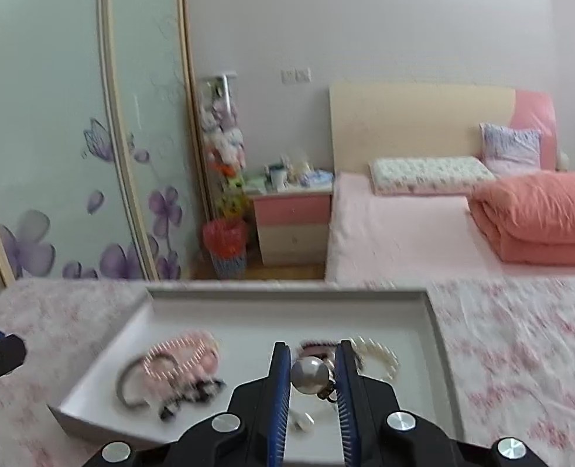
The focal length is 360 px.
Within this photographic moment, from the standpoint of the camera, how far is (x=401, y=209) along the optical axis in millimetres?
1570

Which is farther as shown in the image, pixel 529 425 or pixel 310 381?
pixel 529 425

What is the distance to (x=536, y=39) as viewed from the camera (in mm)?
1702

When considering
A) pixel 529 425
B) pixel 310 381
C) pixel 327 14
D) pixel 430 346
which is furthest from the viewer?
pixel 327 14

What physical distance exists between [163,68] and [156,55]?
0.319 ft

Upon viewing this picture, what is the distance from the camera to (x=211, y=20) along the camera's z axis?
2038 millimetres

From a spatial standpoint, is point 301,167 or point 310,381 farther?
point 301,167

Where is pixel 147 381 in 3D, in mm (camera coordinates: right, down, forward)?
(-132, 133, 296)

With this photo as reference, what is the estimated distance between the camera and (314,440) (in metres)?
0.23

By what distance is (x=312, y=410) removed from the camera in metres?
0.26

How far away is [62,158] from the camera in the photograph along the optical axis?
1.17m

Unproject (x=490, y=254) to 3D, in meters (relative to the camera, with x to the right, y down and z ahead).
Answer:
(0.697, 0.064, 1.103)

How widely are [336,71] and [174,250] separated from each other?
143.7cm

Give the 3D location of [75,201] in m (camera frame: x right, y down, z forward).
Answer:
(-0.833, -0.139, 1.240)

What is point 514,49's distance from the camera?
5.801ft

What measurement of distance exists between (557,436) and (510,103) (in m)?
2.26

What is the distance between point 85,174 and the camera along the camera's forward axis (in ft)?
4.26

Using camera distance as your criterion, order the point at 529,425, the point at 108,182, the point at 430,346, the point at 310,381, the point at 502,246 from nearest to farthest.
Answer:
1. the point at 310,381
2. the point at 529,425
3. the point at 430,346
4. the point at 502,246
5. the point at 108,182

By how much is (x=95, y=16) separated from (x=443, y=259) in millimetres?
1750

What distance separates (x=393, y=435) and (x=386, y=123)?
2169mm

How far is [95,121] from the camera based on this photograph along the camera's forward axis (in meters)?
1.35

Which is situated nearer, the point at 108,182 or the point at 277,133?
the point at 108,182

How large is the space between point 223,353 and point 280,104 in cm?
206.0
